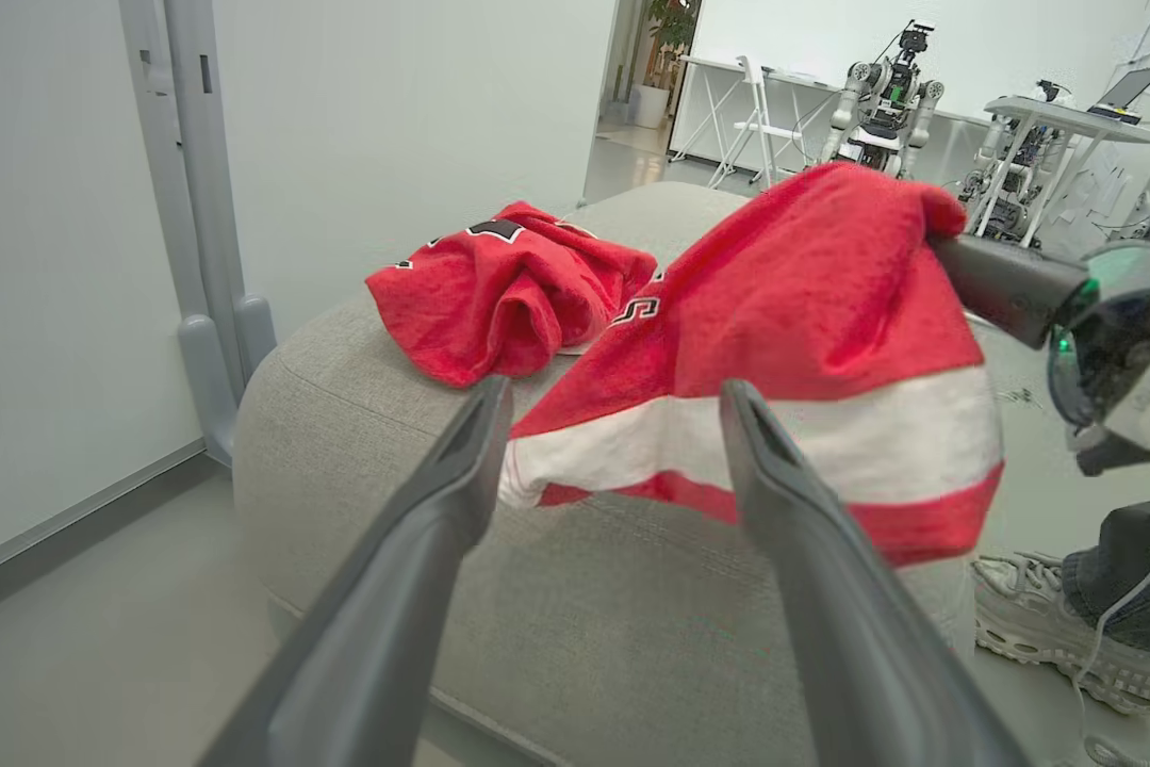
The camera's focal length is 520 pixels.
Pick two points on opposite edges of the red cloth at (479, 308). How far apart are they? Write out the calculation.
True size ~ 18.6 cm
Edges: (399, 346), (617, 244)
Apparent size = sqrt((617 - 399)**2 + (346 - 244)**2) = 241 px
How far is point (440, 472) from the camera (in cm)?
8.7
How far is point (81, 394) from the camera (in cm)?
51.2
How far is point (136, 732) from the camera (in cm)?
44.2
